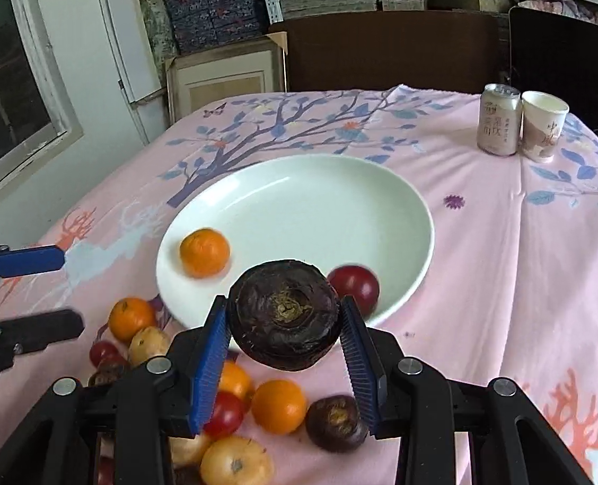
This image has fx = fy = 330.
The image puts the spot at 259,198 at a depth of 379 millimetres.
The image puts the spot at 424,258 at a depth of 241 millimetres.
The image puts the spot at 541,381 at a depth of 169 millimetres.
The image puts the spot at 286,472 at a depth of 171 millimetres.
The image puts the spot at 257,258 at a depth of 316 millimetres.
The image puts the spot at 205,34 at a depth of 1321 millimetres.
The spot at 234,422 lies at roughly 170 millimetres from the camera.
